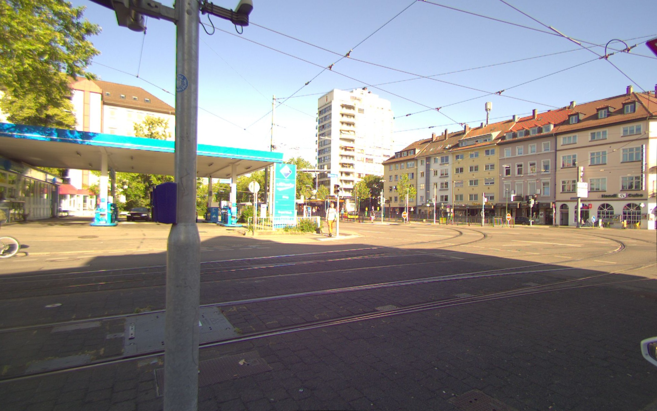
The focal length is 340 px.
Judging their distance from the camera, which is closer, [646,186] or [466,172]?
[646,186]

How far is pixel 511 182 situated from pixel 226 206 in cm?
5403

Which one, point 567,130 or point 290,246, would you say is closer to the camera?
point 290,246

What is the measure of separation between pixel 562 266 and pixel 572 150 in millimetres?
55141

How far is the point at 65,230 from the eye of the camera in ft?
52.2

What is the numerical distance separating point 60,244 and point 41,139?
375 inches

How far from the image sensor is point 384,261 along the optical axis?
8.85m

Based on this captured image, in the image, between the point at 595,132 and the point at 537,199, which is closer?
the point at 595,132

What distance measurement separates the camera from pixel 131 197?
48207 millimetres

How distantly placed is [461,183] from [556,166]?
18495 millimetres

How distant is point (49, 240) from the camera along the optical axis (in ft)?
42.5

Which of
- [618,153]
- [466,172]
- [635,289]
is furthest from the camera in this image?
[466,172]

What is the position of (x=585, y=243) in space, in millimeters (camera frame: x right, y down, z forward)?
(11298, 1489, 14931)

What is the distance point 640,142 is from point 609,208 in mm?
9189

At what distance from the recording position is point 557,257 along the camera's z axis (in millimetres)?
10201

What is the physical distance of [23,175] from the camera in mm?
25982

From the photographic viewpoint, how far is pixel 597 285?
6.28m

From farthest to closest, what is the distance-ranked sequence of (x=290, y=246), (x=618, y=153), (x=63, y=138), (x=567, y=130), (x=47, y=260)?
(x=567, y=130)
(x=618, y=153)
(x=63, y=138)
(x=290, y=246)
(x=47, y=260)

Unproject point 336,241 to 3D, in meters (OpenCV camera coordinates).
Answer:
(0.23, 1.39, 14.45)

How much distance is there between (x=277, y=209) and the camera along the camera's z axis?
19.7 meters

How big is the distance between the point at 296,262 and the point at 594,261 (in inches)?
323

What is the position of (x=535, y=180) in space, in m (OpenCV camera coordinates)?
(34.85, -4.49, 57.37)

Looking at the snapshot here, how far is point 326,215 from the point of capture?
19127mm
